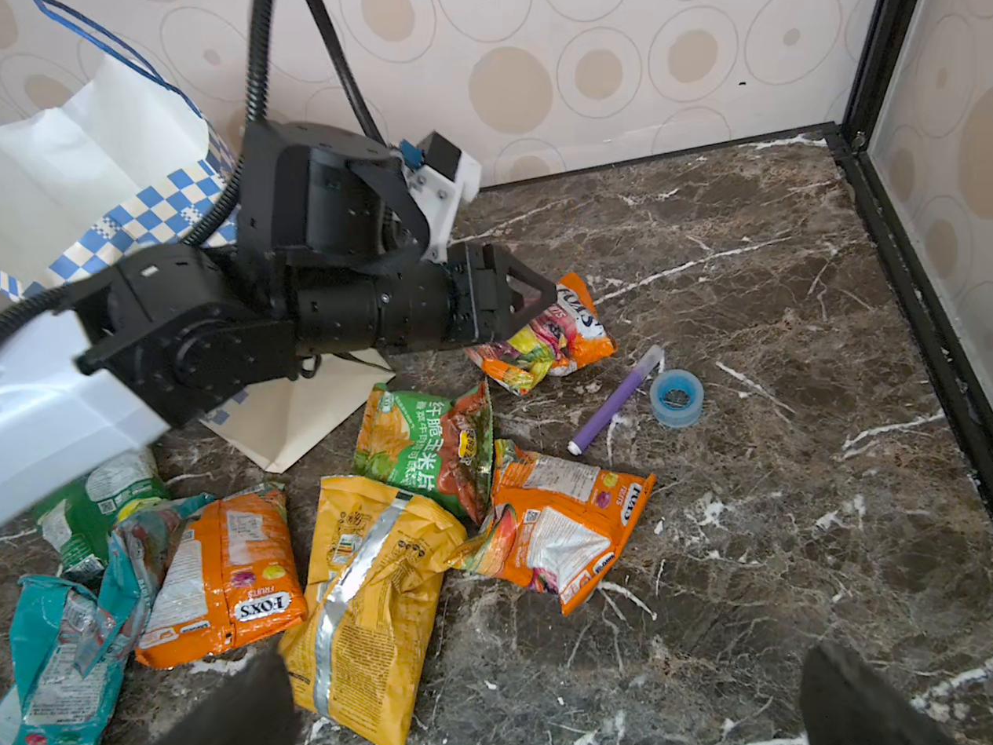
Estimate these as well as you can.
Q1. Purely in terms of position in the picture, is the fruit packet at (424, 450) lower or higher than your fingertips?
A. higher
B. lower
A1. A. higher

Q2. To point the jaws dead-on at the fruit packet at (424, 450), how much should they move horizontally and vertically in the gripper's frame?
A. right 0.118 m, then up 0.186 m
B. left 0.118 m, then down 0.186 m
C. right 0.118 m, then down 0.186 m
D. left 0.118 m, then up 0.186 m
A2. B. left 0.118 m, then down 0.186 m

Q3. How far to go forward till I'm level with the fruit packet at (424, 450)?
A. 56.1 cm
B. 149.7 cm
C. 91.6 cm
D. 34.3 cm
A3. D. 34.3 cm

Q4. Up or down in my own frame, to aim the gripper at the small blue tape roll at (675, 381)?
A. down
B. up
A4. A. down

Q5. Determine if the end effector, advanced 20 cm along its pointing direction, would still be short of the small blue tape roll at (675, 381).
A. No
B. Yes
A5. B. Yes

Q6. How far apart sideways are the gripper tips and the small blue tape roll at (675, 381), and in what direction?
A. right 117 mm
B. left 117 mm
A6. A. right 117 mm

